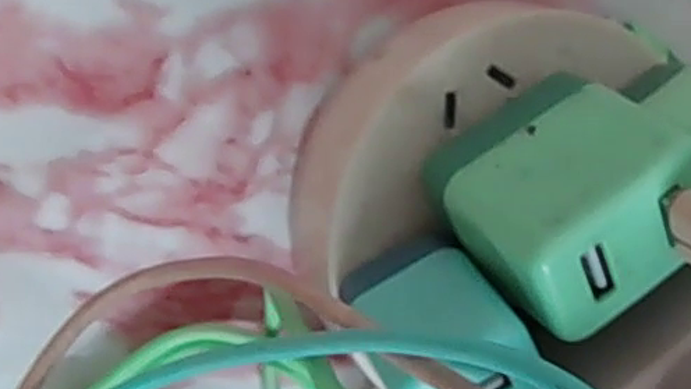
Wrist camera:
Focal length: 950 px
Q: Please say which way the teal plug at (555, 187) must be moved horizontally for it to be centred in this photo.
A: left
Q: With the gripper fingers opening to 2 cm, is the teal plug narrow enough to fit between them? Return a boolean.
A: false
